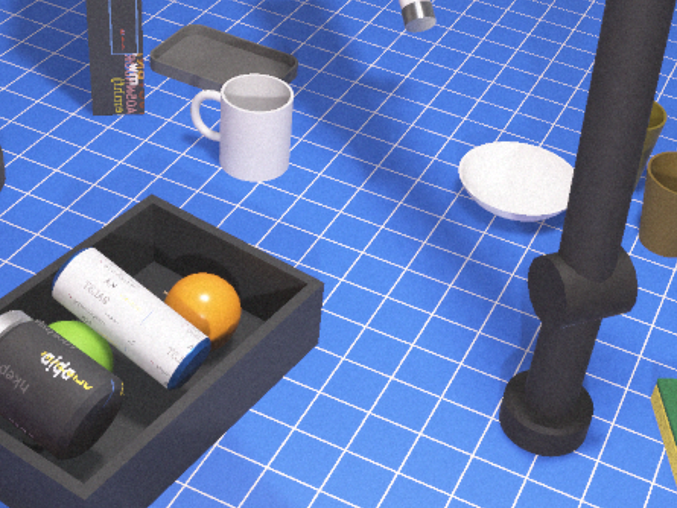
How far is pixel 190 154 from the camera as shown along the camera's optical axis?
4.242 ft

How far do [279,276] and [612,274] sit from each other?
30.5 centimetres

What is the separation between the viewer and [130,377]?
40.42 inches

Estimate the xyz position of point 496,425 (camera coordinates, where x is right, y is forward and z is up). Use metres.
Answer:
(0.138, 1.023, -0.150)

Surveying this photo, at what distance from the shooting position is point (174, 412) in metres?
0.905

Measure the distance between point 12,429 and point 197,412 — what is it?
0.164 m

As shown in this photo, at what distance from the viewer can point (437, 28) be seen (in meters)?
1.559

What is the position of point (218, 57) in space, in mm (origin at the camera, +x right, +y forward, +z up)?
(-149, 1450, 244)

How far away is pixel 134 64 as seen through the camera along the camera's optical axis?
51.18 inches

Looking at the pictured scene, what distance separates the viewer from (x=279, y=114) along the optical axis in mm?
1219

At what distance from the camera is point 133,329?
945mm

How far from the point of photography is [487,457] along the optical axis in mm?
994

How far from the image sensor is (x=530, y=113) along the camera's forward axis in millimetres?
1416

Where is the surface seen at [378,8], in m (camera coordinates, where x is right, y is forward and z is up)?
(0.054, 1.587, 0.335)
